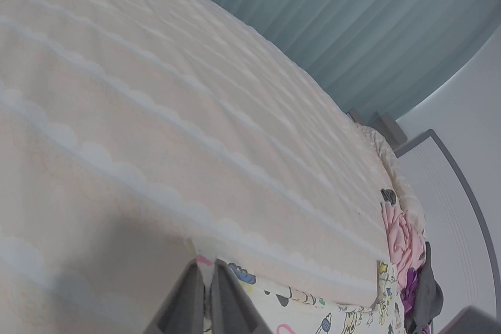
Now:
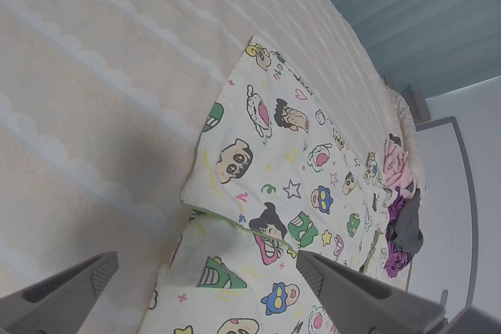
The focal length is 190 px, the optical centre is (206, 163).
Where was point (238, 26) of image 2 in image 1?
[80, 222]
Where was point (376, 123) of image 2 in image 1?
[369, 194]
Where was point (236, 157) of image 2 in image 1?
out of view
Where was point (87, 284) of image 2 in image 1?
on the gripper
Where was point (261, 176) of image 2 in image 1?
out of view
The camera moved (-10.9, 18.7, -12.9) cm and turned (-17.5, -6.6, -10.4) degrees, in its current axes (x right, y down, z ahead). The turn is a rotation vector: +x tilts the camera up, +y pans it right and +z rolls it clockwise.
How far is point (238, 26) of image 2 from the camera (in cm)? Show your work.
Same point in image 1: (80, 222)
Lens distortion: too large to triangulate
Depth ≈ 23.4 cm
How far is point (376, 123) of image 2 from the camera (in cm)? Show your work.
Same point in image 1: (369, 194)
Lens distortion: too large to triangulate
Depth ≈ 52.1 cm
